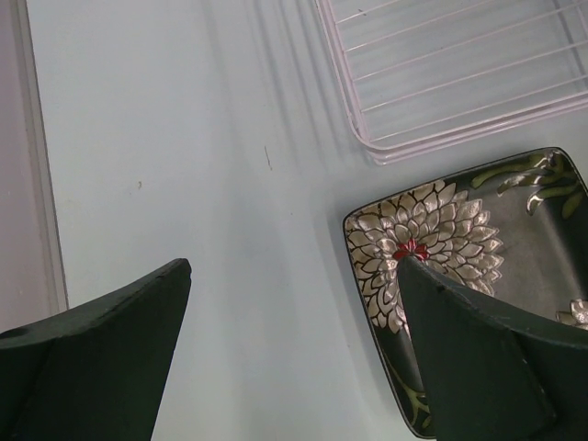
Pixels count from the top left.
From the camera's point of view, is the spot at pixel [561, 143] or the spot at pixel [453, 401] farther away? the spot at pixel [561, 143]
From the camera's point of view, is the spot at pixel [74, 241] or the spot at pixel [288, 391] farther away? the spot at pixel [74, 241]
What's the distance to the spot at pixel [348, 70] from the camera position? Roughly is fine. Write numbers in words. three hundred thirty-eight millimetres
